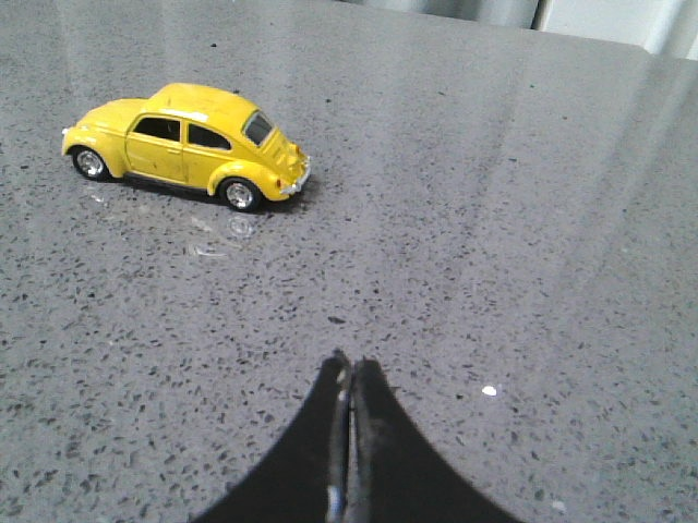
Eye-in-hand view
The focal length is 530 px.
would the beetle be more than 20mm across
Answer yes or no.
Yes.
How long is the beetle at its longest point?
104mm.
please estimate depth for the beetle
230mm.
